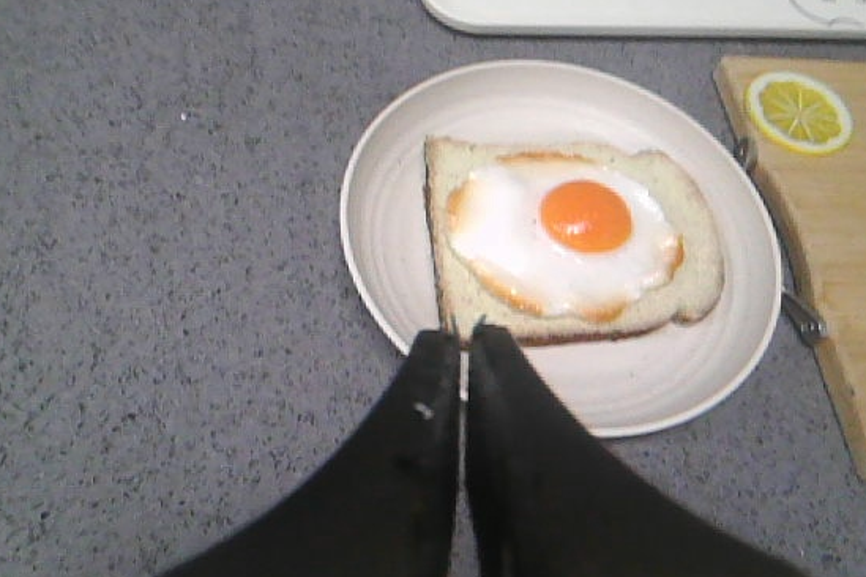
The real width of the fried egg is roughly 106mm.
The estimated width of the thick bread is 134mm.
